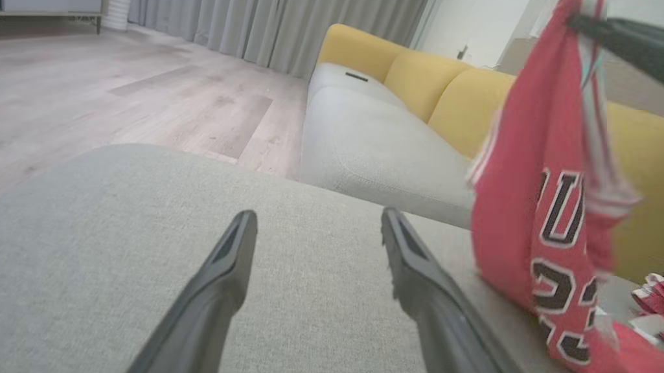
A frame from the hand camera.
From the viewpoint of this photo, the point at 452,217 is 0.745 m away.
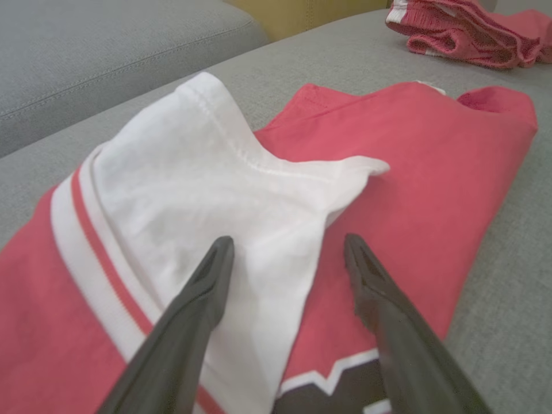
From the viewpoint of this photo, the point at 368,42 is 0.319 m away.
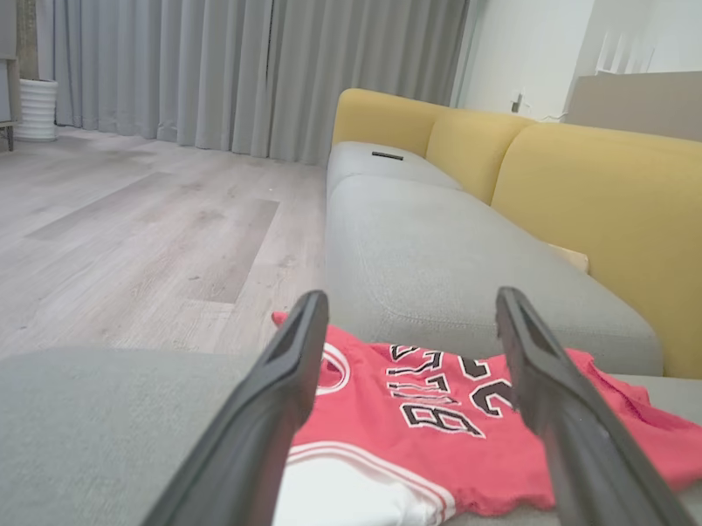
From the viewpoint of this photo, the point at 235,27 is 3.355 m away.
